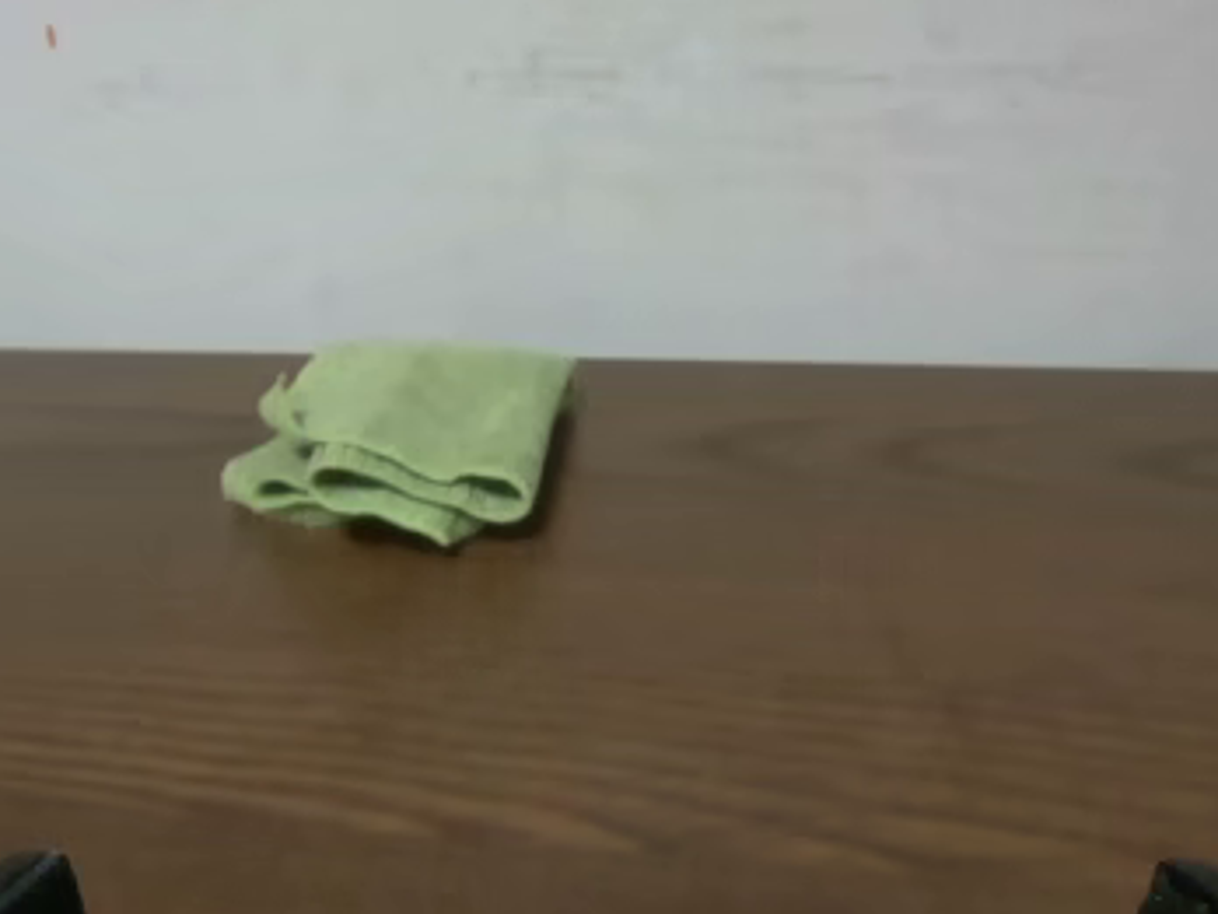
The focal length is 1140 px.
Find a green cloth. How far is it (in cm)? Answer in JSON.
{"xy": [414, 425], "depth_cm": 48.2}
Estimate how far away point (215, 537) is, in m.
0.489
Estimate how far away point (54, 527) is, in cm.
50.1
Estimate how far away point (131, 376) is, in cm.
64.4
